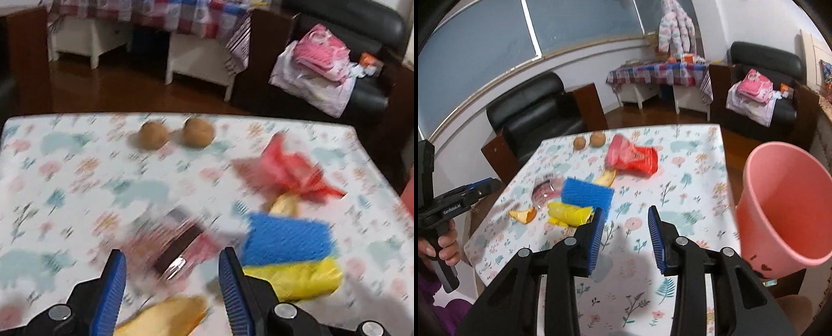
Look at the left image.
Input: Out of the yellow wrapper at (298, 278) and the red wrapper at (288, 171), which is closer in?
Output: That's the yellow wrapper.
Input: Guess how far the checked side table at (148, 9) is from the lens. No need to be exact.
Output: The camera is 53 inches from the checked side table at (148, 9).
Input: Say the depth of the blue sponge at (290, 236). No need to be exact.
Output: It's 9 inches away.
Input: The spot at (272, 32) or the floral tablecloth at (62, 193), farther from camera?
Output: The farther one is the spot at (272, 32).
